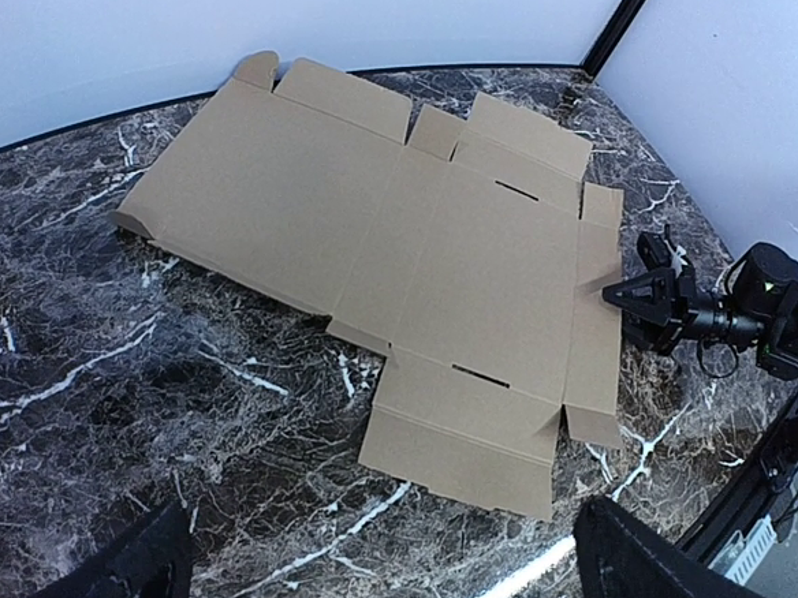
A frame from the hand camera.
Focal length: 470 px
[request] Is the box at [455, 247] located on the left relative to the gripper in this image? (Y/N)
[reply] N
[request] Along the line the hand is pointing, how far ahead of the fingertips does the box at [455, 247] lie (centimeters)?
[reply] 40.5 cm ahead.
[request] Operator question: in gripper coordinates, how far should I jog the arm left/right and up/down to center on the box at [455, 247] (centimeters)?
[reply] Go 7.7 cm to the right and 7.7 cm down.
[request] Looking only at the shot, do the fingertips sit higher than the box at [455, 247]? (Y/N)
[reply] N.
